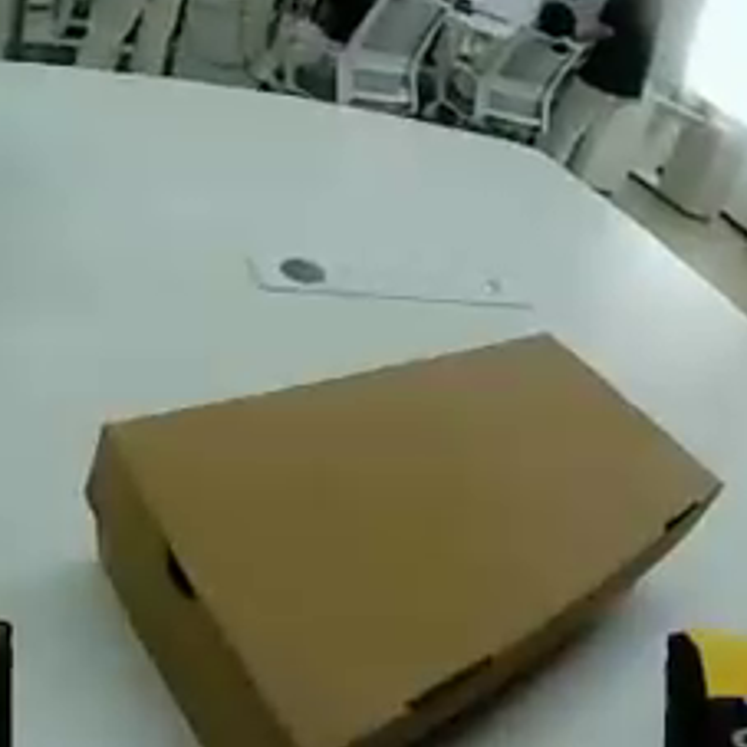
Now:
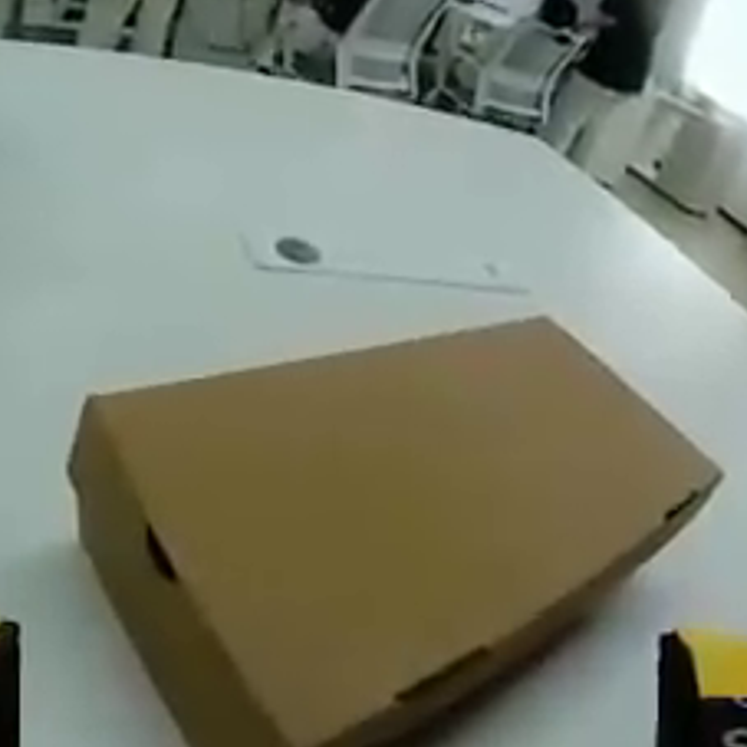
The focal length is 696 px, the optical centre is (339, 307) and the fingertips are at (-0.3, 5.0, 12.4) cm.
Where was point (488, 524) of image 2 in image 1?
[494, 538]
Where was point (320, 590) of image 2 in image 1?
[333, 606]
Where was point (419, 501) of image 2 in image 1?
[427, 518]
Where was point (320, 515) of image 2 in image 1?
[332, 533]
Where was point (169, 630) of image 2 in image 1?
[187, 645]
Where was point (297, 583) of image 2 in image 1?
[311, 599]
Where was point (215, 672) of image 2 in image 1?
[233, 686]
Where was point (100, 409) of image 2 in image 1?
[116, 436]
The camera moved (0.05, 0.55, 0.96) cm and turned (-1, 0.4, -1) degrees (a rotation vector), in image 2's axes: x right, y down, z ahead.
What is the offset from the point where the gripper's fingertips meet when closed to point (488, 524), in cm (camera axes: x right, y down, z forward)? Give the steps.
Match in image 1: (494, 538)
Lens distortion: too large to triangulate
Depth by eye ≈ 26.6 cm
Right of the camera ≈ 6.0 cm
Down from the camera ≈ 8.8 cm
Offset = (right, down, depth) − fingertips = (6.0, 8.8, 26.6) − (-0.3, 5.0, 12.4) = (6.3, 3.8, 14.2) cm
Between the fingers? no
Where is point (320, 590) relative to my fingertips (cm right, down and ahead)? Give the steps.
Match in image 1: (333, 606)
Lens distortion: too large to triangulate
Depth by eye ≈ 21.8 cm
Right of the camera ≈ -0.6 cm
Down from the camera ≈ 9.4 cm
Offset = (right, down, depth) − fingertips = (-0.6, 9.4, 21.8) − (-0.3, 5.0, 12.4) = (-0.3, 4.4, 9.4) cm
Between the fingers? no
